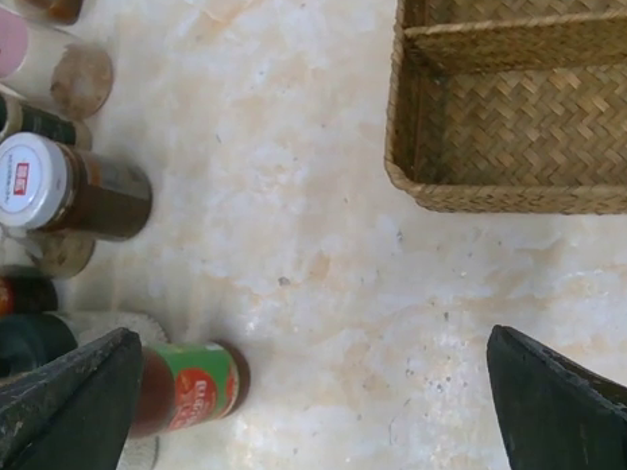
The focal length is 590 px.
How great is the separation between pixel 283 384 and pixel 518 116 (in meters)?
0.22

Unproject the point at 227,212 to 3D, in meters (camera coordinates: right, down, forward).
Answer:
(-0.061, -0.016, 0.420)

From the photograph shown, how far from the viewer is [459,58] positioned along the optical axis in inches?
13.16

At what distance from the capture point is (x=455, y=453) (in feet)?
1.09

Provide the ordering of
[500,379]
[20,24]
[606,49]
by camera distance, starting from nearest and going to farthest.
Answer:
[500,379], [606,49], [20,24]

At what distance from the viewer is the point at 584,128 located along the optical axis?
32.4 cm

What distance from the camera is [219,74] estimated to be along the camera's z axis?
17.25 inches

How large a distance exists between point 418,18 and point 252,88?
0.435 feet

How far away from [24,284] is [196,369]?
19.5 centimetres

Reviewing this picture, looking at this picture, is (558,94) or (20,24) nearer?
(558,94)

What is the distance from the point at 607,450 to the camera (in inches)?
3.37

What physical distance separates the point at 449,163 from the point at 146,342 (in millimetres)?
238

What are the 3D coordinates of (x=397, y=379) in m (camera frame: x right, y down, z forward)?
(0.051, 0.088, 0.353)

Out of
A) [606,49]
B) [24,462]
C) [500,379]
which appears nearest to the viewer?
[24,462]

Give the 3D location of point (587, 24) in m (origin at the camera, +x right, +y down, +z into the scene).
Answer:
(0.133, -0.102, 0.281)

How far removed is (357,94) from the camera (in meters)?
0.39

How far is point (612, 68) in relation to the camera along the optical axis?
32.2 cm

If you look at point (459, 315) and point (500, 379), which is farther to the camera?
point (459, 315)

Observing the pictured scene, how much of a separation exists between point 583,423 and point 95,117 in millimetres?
469

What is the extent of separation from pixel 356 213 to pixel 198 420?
16.2cm

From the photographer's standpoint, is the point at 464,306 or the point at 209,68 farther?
the point at 209,68

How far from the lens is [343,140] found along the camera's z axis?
38.8 centimetres

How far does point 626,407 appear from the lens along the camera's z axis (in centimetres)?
9.0
